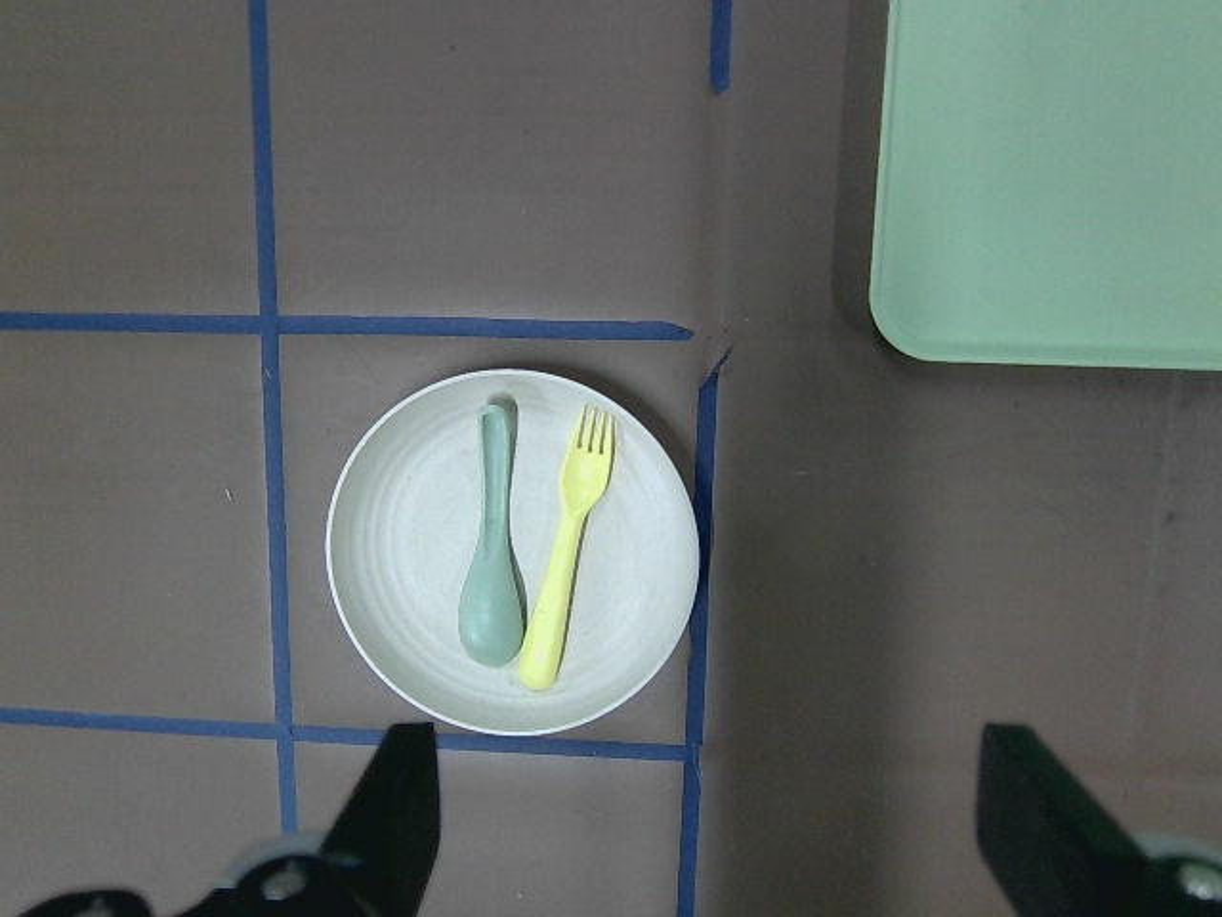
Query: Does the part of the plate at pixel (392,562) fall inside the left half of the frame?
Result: Yes
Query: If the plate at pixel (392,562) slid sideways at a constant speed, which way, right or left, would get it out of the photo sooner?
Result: Left
